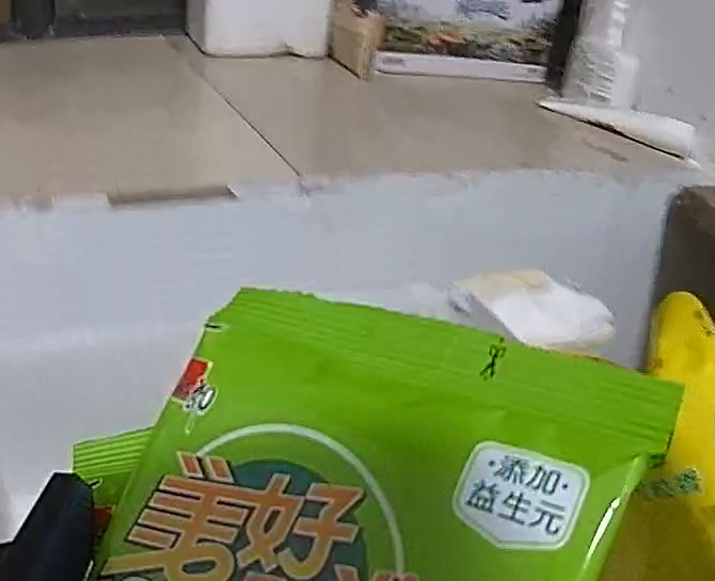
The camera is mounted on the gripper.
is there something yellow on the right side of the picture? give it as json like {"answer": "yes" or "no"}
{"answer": "yes"}

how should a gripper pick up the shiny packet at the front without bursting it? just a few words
gently pinch the flat sealed edge

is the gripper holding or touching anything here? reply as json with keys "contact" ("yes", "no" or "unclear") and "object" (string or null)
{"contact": "unclear", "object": null}

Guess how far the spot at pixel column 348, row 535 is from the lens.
3.2 inches

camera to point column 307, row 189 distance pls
18.9 inches

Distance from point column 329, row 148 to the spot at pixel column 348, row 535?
18.9 inches

